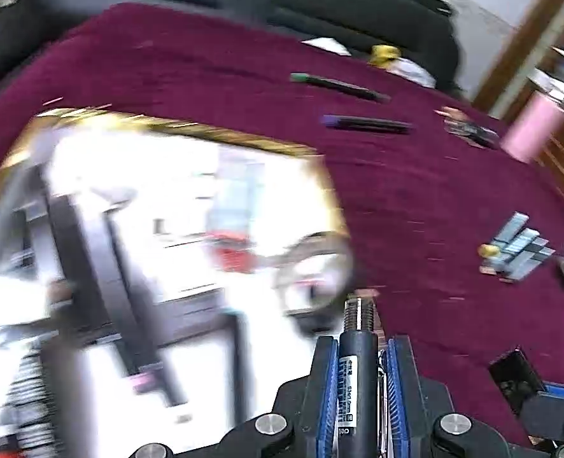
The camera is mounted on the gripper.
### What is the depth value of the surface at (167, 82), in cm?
The depth is 40.6 cm.

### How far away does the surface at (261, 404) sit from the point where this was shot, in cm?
Somewhere near 18.0 cm.

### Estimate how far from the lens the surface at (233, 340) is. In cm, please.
The camera is 20.5 cm from the surface at (233, 340).

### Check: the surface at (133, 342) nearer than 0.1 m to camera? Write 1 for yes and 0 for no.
0

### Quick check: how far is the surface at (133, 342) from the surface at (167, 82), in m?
The distance is about 0.316 m.

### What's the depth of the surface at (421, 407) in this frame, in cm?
Estimated at 8.2 cm.

